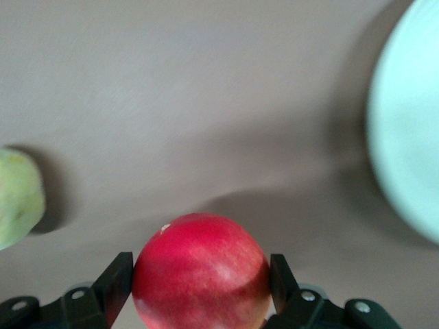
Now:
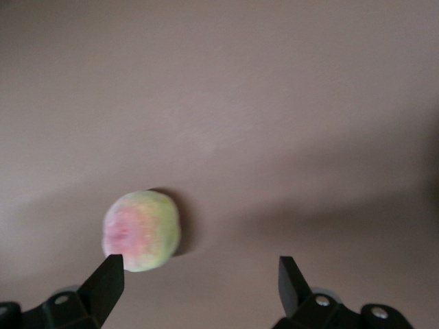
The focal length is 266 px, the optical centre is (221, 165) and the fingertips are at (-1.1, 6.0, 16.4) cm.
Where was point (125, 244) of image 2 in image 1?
out of view
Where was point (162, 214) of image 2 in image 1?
[7, 176]
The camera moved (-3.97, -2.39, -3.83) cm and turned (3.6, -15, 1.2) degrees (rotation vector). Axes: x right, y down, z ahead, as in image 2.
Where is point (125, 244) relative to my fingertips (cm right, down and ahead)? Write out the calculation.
Same point in image 1: out of view, so can't triangulate
Estimated depth: about 23.9 cm
Right of the camera = (x - centre x) * depth / focal length = (125 - 221) * 23.9 / 266 = -8.6 cm
Down from the camera = (y - centre y) * depth / focal length = (244 - 165) * 23.9 / 266 = 7.1 cm
From the fingertips = (right, down, depth) - fingertips = (-8.6, 7.1, 23.9) - (-1.1, 6.0, 16.4) = (-7.5, 1.1, 7.5) cm
Between the fingers? no
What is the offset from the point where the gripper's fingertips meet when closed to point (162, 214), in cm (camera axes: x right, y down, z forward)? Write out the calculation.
Same point in image 1: (7, 176)
Lens distortion: small
Corrected for the turn = (7, 176) rotated by (-3.6, 15, -1.2) degrees = (103, 193)
Shift in x = 103 - 162 = -59 px
Pixels from centre = 103 - 221 = -118 px
Depth = (focal length * move right - pixels from centre * move ahead) / shift = (266 * (-3.97) - (-118) * (-3.83)) / (-59) = (-1056.02 - 451.94) / (-59) = -1507.96 / (-59) = 25.6 cm
Right of the camera = (x - centre x) * depth / focal length = (162 - 221) * 25.6 / 266 = -5.7 cm
Down from the camera = (y - centre y) * depth / focal length = (214 - 165) * 25.6 / 266 = 4.7 cm
From the fingertips = (right, down, depth) - fingertips = (-5.7, 4.7, 25.6) - (-1.1, 6.0, 16.4) = (-4.6, -1.3, 9.2) cm
Between the fingers? no
